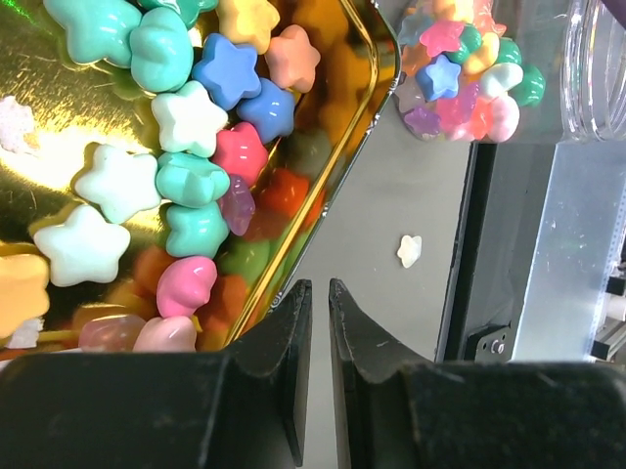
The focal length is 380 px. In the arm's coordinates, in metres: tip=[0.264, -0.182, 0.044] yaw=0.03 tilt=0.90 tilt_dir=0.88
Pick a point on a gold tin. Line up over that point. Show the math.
Gold tin: at (85, 106)
Spot straight below the gripper: (280, 266)
Gap right in the picture ≈ -0.068 m
Gap up in the picture ≈ 0.065 m
Picture right, in the arm's axes = (cos(yaw), sin(yaw)) = (cos(0.03), sin(0.03)) = (1.000, 0.030)
Picture up, in the arm's axes = (-sin(yaw), cos(yaw)) = (-0.030, 1.000)
Move = gap right * picture right + gap up * picture up = -0.068 * (1.000, 0.030) + 0.065 * (-0.030, 1.000) = (-0.070, 0.063) m
New position = tip + move = (0.264, -0.182) + (-0.070, 0.063) = (0.194, -0.119) m
Distance to move = sqrt((-0.070)^2 + 0.063^2) = 0.094 m
Lined up already (within 0.02 m)? 0.094 >= 0.02, so no
